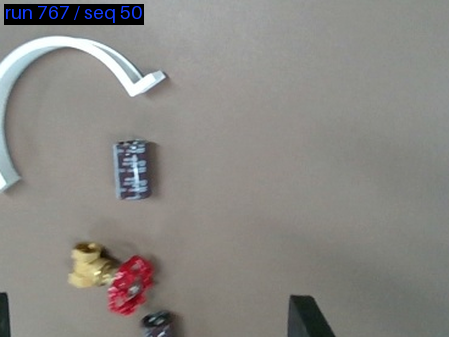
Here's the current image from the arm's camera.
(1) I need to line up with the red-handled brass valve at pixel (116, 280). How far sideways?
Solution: 41 millimeters left
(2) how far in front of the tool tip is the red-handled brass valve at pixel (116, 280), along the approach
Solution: 217 millimeters
